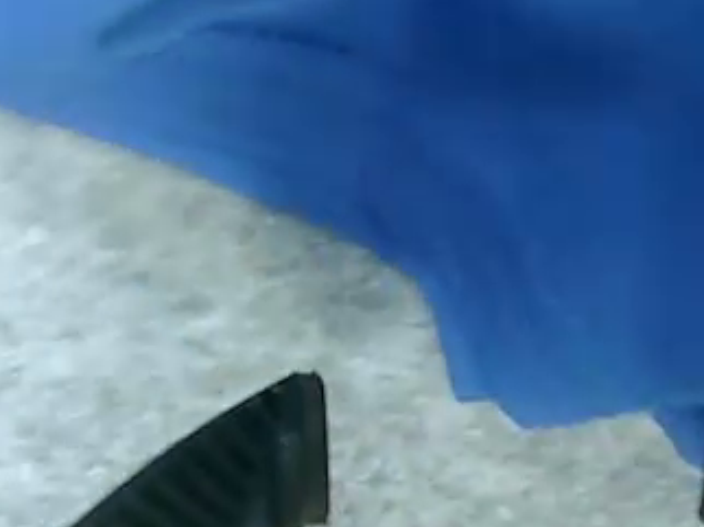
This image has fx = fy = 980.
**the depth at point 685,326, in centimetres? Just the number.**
13.0

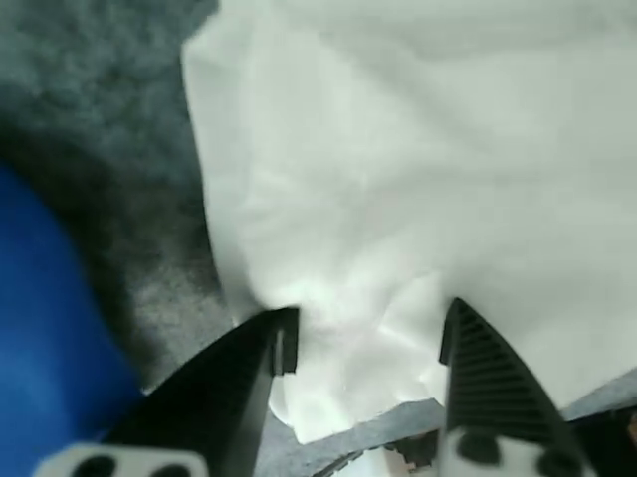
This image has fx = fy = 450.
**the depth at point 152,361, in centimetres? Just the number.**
12.2

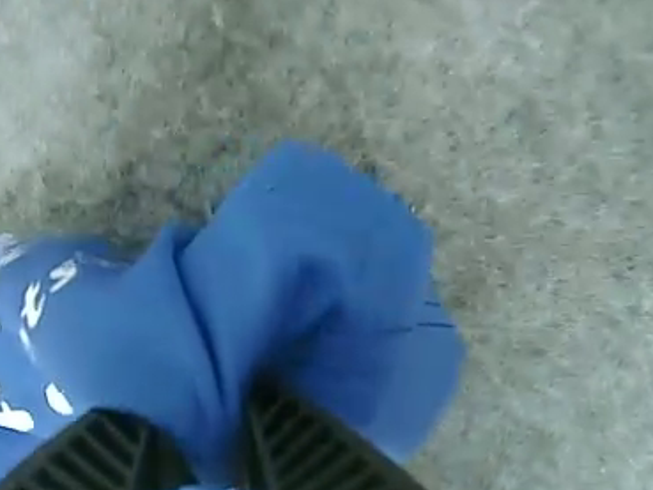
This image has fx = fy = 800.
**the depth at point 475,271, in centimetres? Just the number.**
26.4

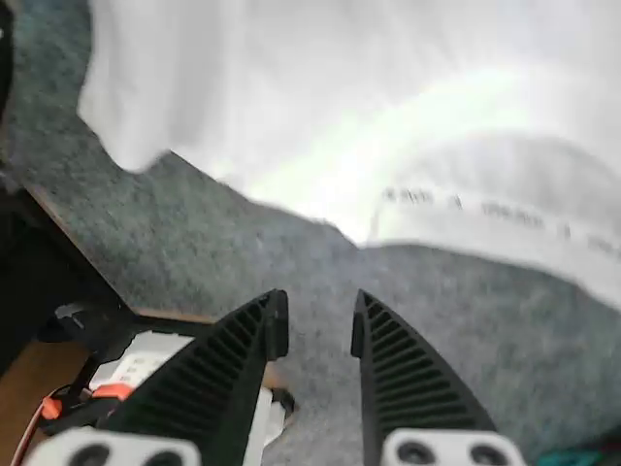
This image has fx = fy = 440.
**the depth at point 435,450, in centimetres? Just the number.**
7.2

